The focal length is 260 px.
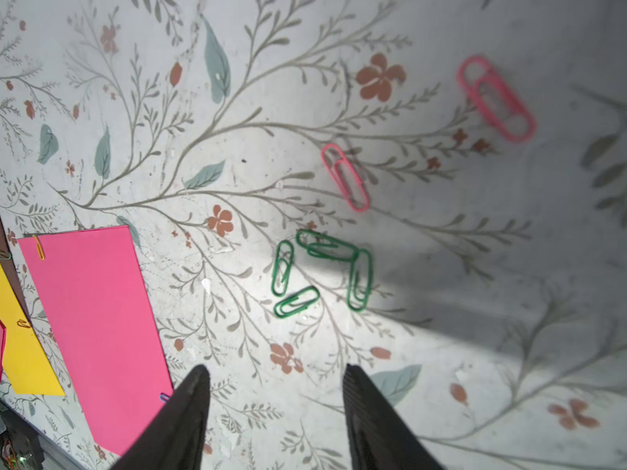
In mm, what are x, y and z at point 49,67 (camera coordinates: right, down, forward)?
(-162, -96, 140)

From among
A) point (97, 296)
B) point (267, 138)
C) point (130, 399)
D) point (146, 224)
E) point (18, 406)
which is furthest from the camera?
point (18, 406)

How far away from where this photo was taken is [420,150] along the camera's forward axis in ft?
0.316

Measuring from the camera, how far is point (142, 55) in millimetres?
119

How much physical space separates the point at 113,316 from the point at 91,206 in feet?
0.264

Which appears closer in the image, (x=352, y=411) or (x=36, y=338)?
(x=352, y=411)

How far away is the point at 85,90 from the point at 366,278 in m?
0.182

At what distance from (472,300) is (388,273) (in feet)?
0.096

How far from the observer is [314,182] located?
0.110 metres

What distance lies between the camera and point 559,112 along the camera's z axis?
84 millimetres

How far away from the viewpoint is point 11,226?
0.667 feet

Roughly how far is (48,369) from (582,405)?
1.357ft

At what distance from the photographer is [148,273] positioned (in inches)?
6.25

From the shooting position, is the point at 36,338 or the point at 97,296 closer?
the point at 97,296

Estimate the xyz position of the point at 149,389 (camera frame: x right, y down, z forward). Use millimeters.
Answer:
(-130, 114, 194)

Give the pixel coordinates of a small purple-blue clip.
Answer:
[164, 396]

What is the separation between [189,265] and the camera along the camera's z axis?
0.145 meters

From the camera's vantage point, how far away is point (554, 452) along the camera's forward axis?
0.363 feet
